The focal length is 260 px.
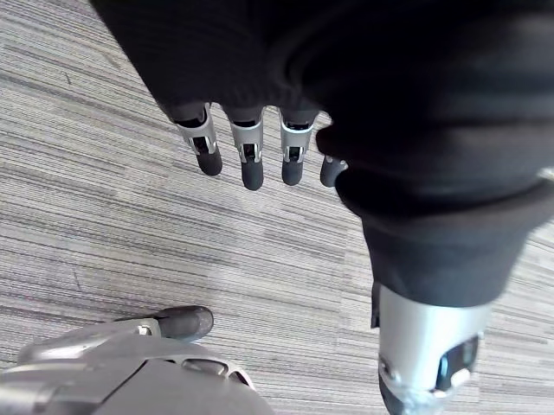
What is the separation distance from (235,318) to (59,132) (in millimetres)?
503

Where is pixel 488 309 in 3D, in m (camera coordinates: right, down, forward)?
(0.057, 0.026, 0.072)

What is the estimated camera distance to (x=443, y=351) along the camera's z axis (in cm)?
7.4

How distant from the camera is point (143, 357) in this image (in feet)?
0.625

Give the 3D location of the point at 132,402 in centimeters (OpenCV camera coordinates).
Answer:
(-7.5, 9.2, 12.9)

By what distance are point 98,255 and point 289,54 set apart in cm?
56.0

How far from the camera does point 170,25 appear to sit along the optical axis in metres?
0.064

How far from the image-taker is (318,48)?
56 millimetres

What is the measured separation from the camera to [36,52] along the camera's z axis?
1.650 ft

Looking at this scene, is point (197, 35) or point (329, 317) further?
point (329, 317)

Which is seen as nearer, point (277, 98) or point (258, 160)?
point (277, 98)

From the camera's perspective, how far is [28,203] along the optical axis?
0.464 m

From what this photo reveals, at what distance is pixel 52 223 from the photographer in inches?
18.56

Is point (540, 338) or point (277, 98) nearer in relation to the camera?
point (277, 98)

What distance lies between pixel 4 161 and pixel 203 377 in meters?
0.577

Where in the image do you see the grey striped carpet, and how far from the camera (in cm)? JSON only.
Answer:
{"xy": [105, 199], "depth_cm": 50.4}

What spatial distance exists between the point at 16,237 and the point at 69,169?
14.5 centimetres

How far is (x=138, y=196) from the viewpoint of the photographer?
524 mm
